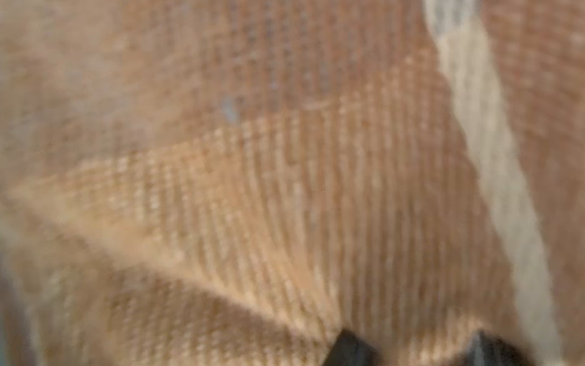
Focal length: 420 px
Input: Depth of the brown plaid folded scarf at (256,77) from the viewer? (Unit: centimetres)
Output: approx. 8.0 centimetres
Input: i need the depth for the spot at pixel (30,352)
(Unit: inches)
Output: approx. 5.0 inches
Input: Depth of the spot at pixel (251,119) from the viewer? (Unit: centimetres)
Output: approx. 8.5 centimetres
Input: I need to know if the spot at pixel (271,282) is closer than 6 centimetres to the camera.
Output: no
